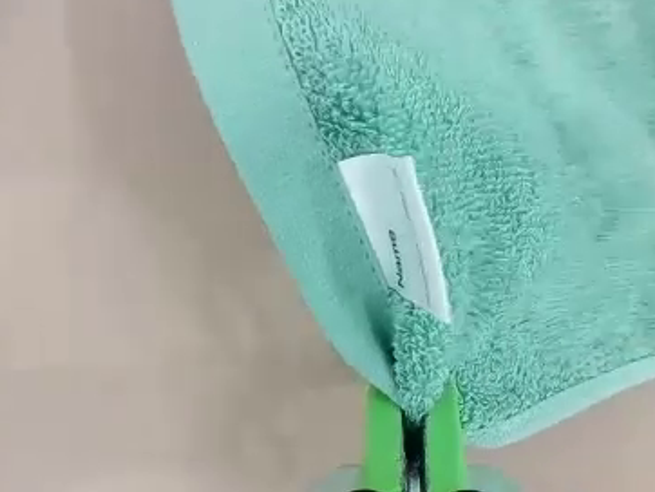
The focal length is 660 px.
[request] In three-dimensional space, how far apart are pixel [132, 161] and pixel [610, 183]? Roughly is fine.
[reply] It comes to 143 millimeters.
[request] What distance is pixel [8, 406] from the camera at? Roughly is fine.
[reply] The depth is 221 millimeters.
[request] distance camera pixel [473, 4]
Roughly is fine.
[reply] 170 millimeters or so.
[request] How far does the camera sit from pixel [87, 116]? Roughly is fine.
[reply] Approximately 188 millimeters.
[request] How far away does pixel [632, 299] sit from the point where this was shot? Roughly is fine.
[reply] Somewhere near 188 millimeters.
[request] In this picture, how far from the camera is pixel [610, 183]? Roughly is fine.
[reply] 179 millimeters from the camera.
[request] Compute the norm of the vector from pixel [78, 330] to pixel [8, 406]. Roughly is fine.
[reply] About 48 millimeters, straight-line.
